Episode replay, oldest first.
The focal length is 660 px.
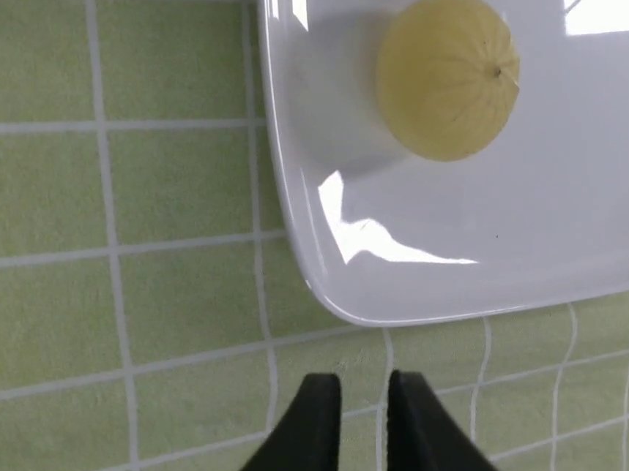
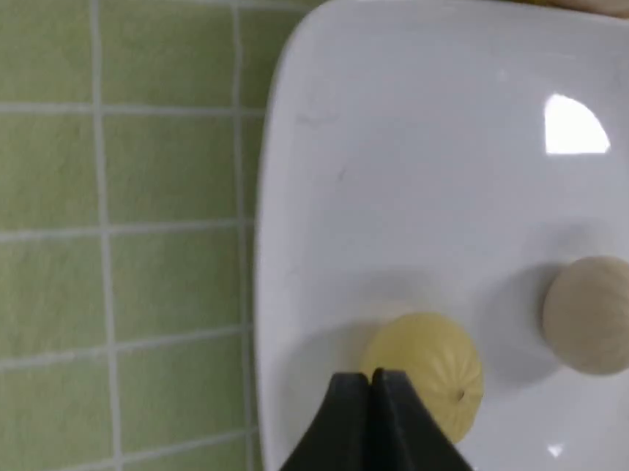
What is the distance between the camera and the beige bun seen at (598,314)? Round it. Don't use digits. eleven inches
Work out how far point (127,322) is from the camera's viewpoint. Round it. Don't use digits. nine inches
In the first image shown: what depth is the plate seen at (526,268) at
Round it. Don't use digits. eleven inches
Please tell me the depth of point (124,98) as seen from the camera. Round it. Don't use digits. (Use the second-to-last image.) eight inches
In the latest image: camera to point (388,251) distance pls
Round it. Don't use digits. eleven inches
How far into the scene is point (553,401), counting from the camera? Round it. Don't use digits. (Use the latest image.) twelve inches
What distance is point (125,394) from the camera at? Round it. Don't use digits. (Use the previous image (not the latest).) nine inches
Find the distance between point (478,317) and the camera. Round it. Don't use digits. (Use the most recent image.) twelve inches
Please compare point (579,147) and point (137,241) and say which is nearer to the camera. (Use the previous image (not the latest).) point (137,241)
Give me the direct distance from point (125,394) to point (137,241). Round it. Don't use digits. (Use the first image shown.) two inches
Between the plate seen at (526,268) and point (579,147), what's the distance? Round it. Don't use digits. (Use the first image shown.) two inches
